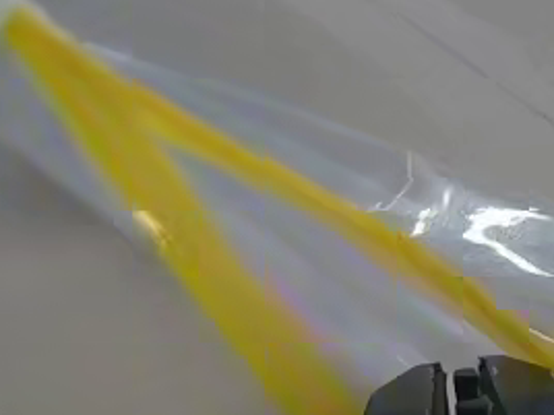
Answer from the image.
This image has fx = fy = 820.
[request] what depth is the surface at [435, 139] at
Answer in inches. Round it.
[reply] The camera is 9 in from the surface at [435, 139].
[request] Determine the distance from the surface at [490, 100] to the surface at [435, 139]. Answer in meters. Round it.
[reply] Close to 0.03 m.
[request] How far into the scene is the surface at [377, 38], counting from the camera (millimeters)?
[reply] I'd estimate 259 mm.
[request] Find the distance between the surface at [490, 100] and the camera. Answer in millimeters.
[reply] Somewhere near 246 mm.
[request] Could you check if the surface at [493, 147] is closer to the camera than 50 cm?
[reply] yes
